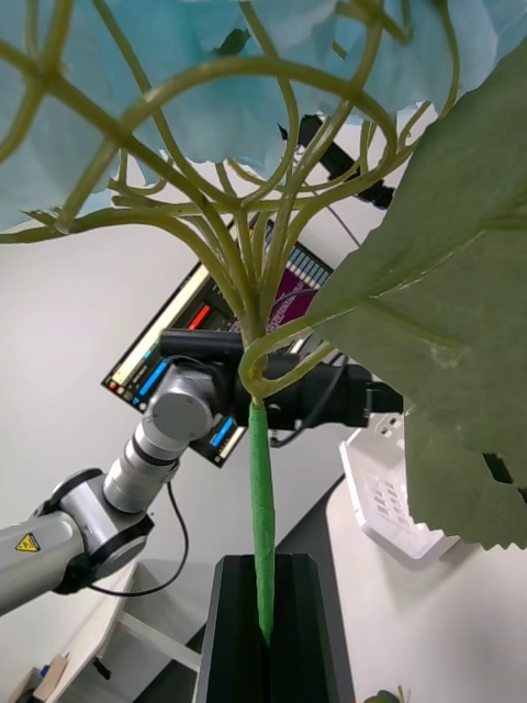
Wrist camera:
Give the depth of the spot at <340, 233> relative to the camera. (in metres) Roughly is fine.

The estimated depth of the spot at <340, 233> from the camera is 2.3 metres.

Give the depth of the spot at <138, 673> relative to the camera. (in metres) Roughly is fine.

The estimated depth of the spot at <138, 673> from the camera is 3.2 metres.

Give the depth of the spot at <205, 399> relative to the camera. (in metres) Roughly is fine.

The estimated depth of the spot at <205, 399> from the camera is 0.4 metres.

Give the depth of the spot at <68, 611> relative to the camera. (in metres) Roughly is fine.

The estimated depth of the spot at <68, 611> from the camera is 3.0 metres.

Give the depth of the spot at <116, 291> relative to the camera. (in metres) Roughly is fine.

The estimated depth of the spot at <116, 291> from the camera is 2.2 metres.

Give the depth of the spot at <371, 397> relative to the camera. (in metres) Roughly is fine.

The estimated depth of the spot at <371, 397> from the camera is 0.5 metres.

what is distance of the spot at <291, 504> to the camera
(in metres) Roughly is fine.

The z-distance from the camera to the spot at <291, 504> is 2.7 metres.

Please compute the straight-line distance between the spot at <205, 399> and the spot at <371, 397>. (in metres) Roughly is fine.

Measured in 3D, the distance from the spot at <205, 399> to the spot at <371, 397> is 0.2 metres.

